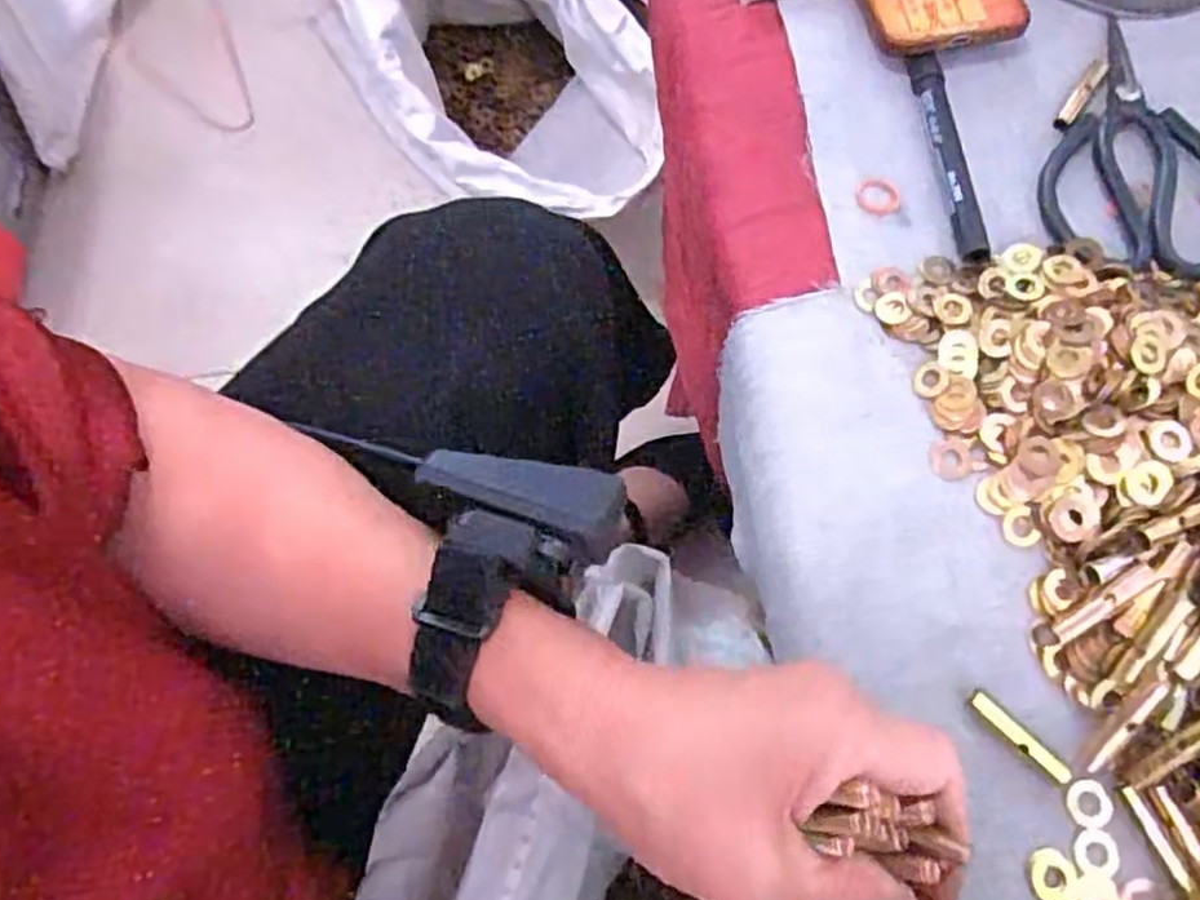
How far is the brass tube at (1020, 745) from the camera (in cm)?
32.6
